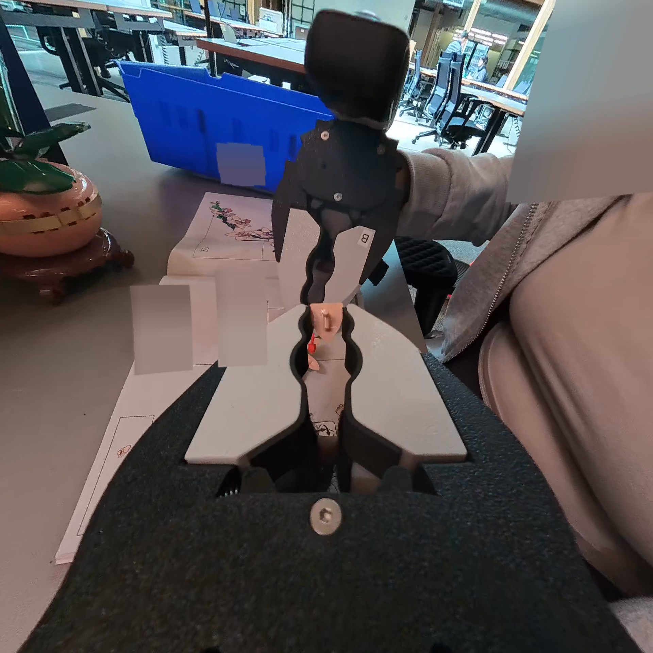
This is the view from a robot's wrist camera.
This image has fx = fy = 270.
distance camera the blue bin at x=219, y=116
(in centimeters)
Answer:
Roughly 33.0 cm
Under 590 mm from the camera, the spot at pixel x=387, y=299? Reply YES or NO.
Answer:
YES
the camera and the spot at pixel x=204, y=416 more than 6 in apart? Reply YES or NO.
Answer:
NO
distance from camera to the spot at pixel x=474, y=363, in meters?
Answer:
Roughly 0.288 m
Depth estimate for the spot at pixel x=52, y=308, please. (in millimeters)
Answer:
Roughly 201 mm
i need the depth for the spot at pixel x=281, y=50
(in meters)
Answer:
Roughly 1.552 m
